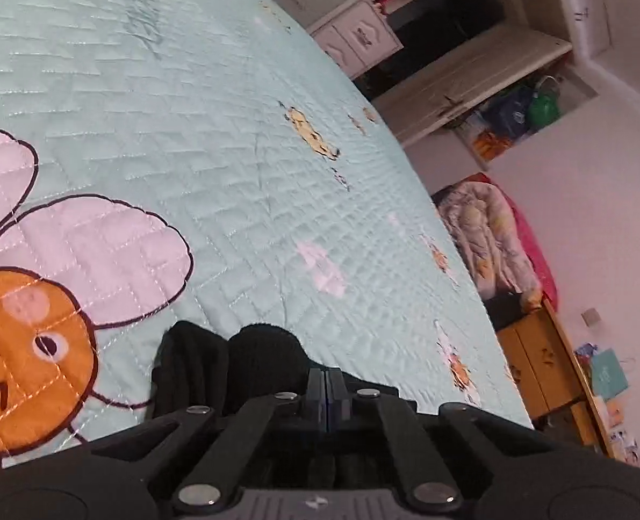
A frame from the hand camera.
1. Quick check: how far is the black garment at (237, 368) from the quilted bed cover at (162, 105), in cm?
16.9 centimeters
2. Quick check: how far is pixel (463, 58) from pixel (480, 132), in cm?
71.1 centimeters
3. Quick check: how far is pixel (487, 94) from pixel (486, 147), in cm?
39.1 centimeters
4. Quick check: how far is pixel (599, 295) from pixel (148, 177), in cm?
227.5 centimeters
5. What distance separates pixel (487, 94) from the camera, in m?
2.316 meters
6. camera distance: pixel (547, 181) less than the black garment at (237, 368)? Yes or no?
No
